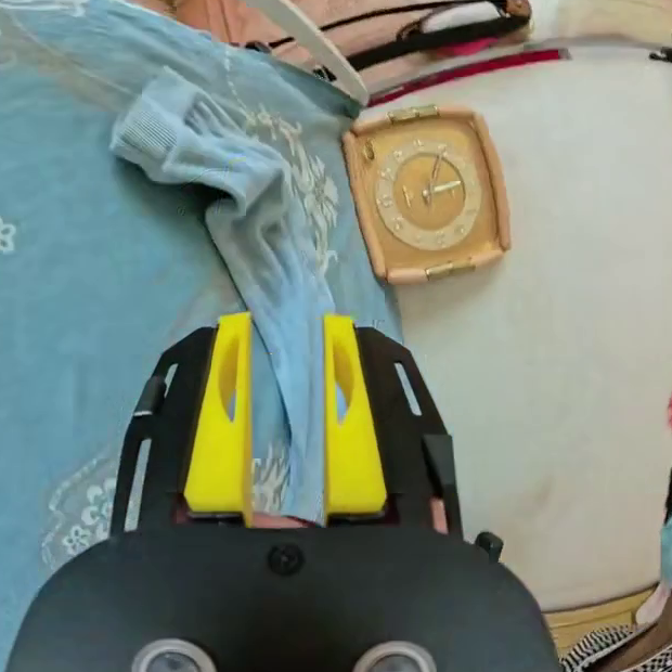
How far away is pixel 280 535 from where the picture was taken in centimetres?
5.0

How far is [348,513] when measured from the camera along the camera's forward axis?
0.06m

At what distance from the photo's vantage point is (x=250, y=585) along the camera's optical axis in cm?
4.1

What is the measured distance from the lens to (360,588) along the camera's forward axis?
0.144 feet

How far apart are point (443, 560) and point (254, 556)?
1.45 inches

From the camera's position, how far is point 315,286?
14.76 inches

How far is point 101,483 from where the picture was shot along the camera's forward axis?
138 millimetres

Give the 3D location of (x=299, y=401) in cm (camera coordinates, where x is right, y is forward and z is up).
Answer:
(-3.9, 32.6, -7.2)

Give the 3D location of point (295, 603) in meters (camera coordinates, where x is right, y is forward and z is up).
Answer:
(-0.005, 0.040, -0.046)

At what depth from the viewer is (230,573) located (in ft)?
0.14

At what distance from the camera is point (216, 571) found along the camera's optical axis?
4.2 centimetres

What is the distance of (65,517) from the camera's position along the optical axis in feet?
0.37

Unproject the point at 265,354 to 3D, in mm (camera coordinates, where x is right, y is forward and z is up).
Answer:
(-74, 312, -20)
